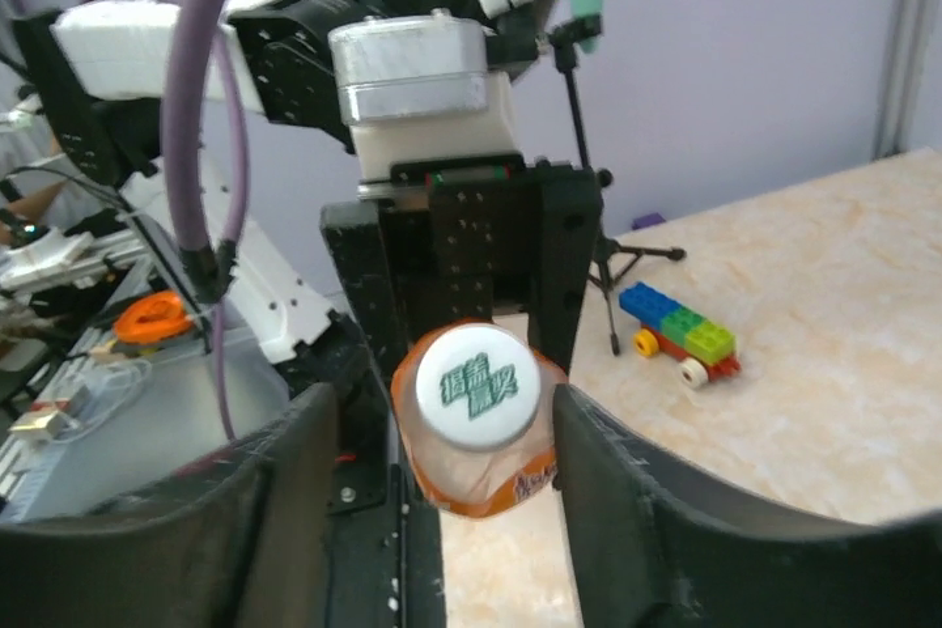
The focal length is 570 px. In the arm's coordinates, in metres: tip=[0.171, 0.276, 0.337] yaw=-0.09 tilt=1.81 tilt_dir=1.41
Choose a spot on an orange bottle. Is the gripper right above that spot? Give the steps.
Orange bottle: at (474, 382)
Going straight down, the gripper lands at: (472, 465)
Error right in the image ≈ 0.011 m
Error up in the image ≈ -0.014 m (measured parallel to the ground, though from here the point appears above the landing spot)
Image right, in the arm's axes = (cos(yaw), sin(yaw)) = (cos(-0.09), sin(-0.09)) = (0.996, -0.090)
Image up, in the arm's axes = (-sin(yaw), cos(yaw)) = (0.090, 0.996)
Move = error right × image right + error up × image up = 0.011 × (0.996, -0.090) + (-0.014) × (0.090, 0.996) = (0.010, -0.015) m
Target = tip + move = (0.171, 0.276) + (0.010, -0.015) = (0.181, 0.261) m
Length of the move = √(0.010² + (-0.015)²) = 0.018 m
Lined up (within 0.02 m)? 0.018 < 0.02, so yes
